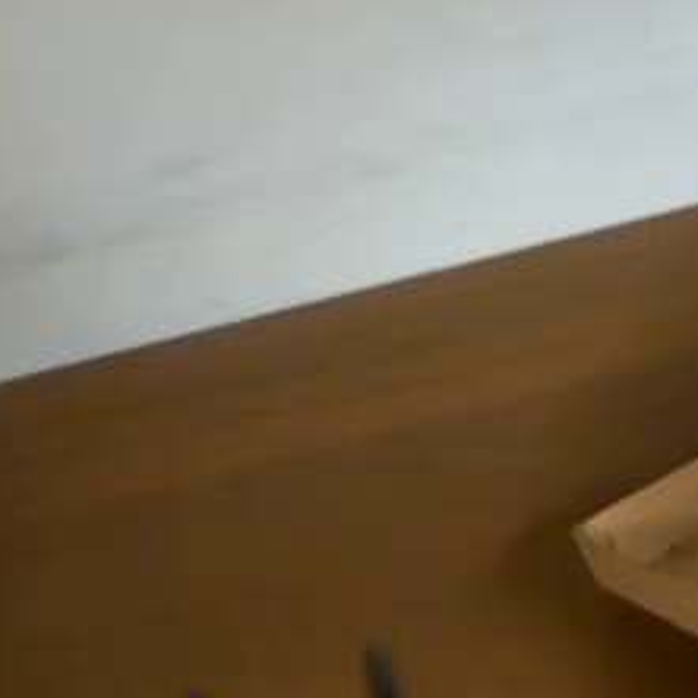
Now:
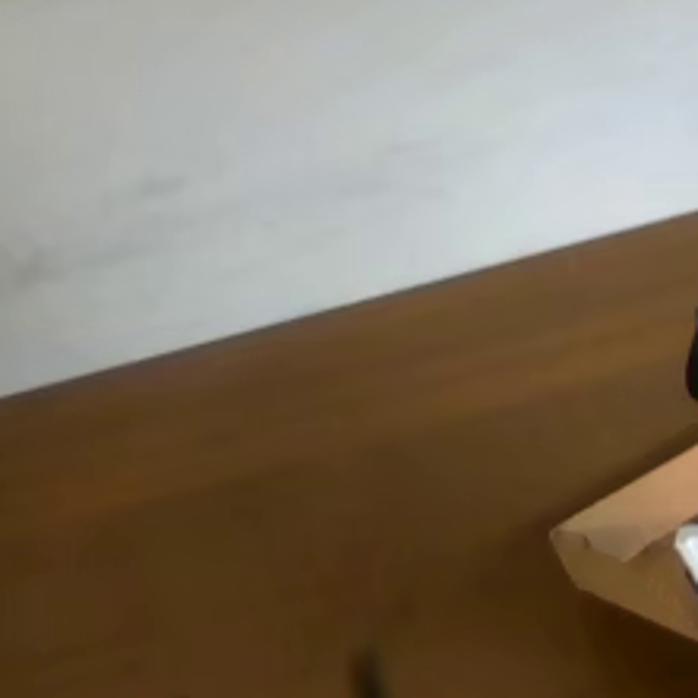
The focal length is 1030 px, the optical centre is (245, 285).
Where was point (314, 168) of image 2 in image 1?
[335, 150]
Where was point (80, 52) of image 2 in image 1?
[96, 29]
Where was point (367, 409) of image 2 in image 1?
[387, 396]
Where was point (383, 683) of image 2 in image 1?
[399, 681]
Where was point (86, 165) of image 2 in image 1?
[102, 145]
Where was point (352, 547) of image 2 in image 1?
[369, 540]
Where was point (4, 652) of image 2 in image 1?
[16, 639]
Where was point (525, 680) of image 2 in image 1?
[545, 681]
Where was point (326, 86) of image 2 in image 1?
[350, 66]
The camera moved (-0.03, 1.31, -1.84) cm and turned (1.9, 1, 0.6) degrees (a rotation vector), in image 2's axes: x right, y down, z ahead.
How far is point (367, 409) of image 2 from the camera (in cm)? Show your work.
In image 1: (387, 396)
Lens distortion: small
Without the rotation = (387, 396) rotated by (-1.9, -1, -0.6) degrees = (371, 429)
Disparity in y = 429 - 409 = 20 px
Pixels from centre = 429 - 285 = 144 px
Depth = (focal length * move down - pixels from centre * move ahead) / disparity = (1030 * 1.31 - 144 * (-1.84)) / 20 = (1349.3 - (-264.96)) / 20 = 1614.26 / 20 = 80.7 cm
